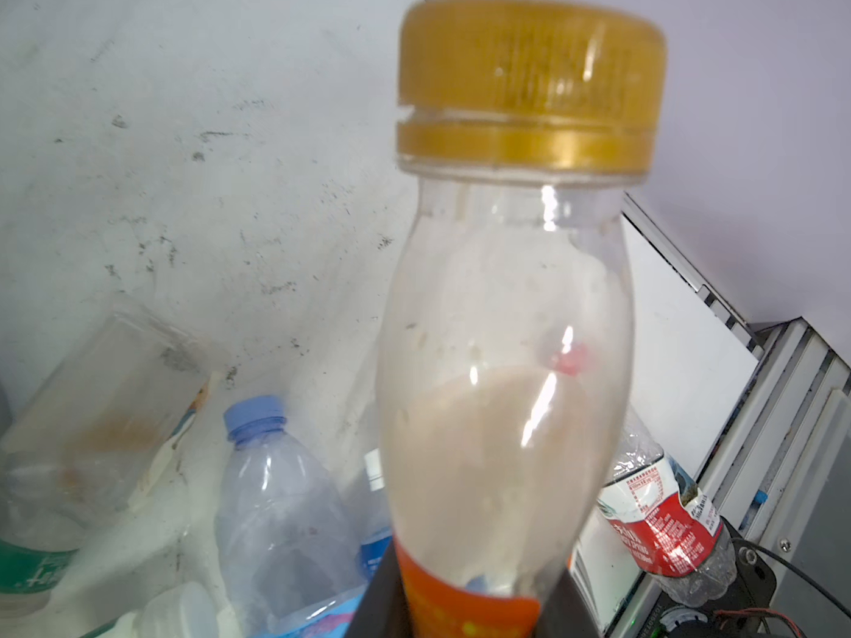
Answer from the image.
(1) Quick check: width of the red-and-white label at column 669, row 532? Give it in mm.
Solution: 63 millimeters
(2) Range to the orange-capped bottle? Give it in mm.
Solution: 51 millimeters
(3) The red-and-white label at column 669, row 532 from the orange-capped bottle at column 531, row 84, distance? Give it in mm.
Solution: 282 millimeters
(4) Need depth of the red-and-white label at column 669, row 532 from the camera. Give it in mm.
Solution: 258 millimeters
